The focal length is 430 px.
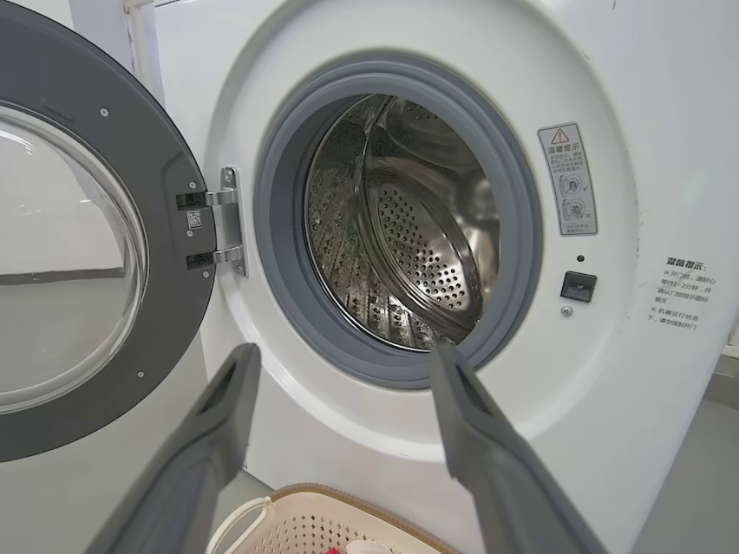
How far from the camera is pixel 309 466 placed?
58.9cm

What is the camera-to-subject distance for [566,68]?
0.32 metres

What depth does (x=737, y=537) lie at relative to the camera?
2.193ft

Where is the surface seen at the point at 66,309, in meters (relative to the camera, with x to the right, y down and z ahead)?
(-0.327, 0.034, 0.426)

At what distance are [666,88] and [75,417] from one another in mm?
627

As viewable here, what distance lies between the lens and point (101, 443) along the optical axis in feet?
2.59

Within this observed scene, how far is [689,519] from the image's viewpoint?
69.6 cm

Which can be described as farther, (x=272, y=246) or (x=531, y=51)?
(x=272, y=246)

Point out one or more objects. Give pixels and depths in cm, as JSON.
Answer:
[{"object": "white washing machine", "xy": [651, 105], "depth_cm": 28.5}, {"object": "cream basket", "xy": [287, 531], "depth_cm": 53.3}]

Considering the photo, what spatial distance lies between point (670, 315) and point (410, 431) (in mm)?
285

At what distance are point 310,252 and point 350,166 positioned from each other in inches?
10.20

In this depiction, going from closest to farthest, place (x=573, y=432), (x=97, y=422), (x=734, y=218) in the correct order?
(x=734, y=218) → (x=573, y=432) → (x=97, y=422)

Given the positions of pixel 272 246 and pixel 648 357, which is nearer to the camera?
pixel 648 357

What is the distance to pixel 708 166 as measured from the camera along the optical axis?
277 mm

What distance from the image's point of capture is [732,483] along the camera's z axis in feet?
2.56

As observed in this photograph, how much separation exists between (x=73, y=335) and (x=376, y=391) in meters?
0.35

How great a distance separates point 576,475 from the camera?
0.37m

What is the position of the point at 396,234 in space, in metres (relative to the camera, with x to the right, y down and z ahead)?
(0.049, -0.079, 0.834)
